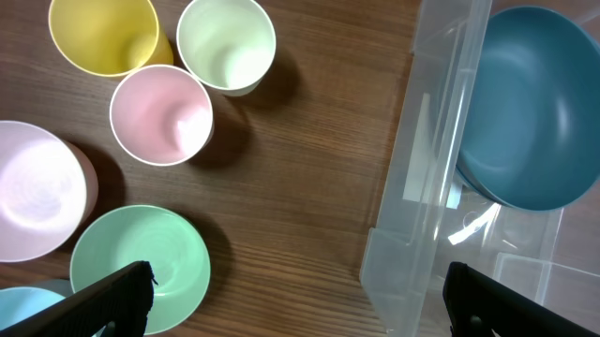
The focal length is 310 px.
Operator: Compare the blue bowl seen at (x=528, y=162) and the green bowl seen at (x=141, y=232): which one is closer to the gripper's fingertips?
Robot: The green bowl.
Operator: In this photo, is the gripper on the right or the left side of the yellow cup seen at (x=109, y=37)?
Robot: Right.
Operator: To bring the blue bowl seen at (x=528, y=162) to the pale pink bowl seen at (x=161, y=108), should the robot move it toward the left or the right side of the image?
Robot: Left.
